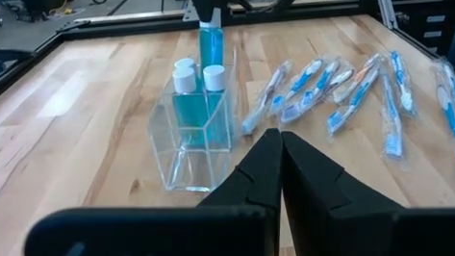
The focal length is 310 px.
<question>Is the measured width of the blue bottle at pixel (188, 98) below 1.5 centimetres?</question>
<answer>no</answer>
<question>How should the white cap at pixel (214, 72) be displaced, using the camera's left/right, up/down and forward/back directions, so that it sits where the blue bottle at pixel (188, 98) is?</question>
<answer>left 2.6 centimetres, down 2.6 centimetres, forward 0.4 centimetres</answer>
